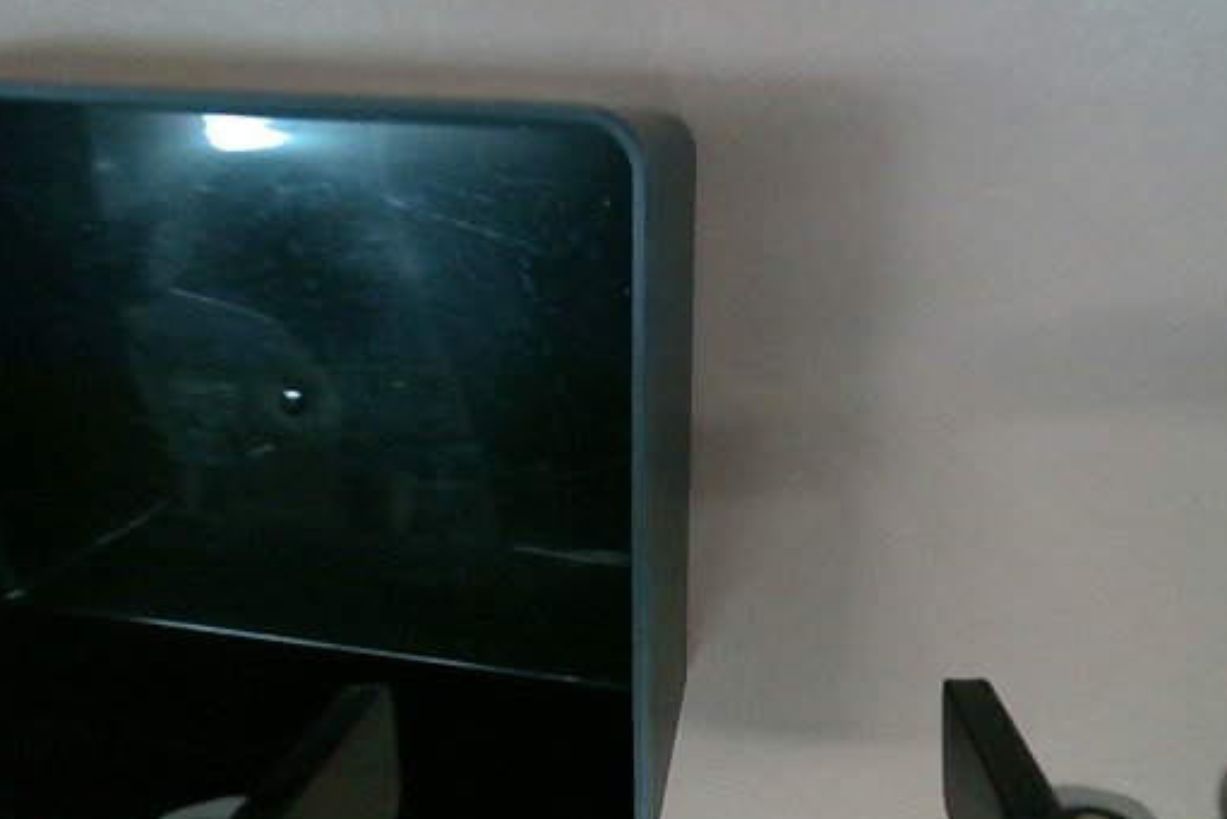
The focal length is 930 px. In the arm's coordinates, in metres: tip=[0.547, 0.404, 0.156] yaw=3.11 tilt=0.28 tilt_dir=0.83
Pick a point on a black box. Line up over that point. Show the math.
Black box: at (322, 404)
Going straight down, the gripper lands at: (785, 375)
Gap right in the picture ≈ -0.165 m
Gap up in the picture ≈ -0.013 m
Picture right, in the arm's axes = (cos(yaw), sin(yaw)) = (cos(3.11), sin(3.11)) = (-1.000, 0.032)
Picture up, in the arm's axes = (-sin(yaw), cos(yaw)) = (-0.032, -1.000)
Move = gap right · picture right + gap up · picture up = -0.165 · (-1.000, 0.032) + (-0.013) · (-0.032, -1.000) = (0.165, 0.008) m
Goal = tip + move = (0.547, 0.404) + (0.165, 0.008) = (0.712, 0.412) m
Length of the move = √(0.165² + 0.008²) = 0.165 m
Lined up before the move (within 0.02 m)? 0.165 ≥ 0.02, so no
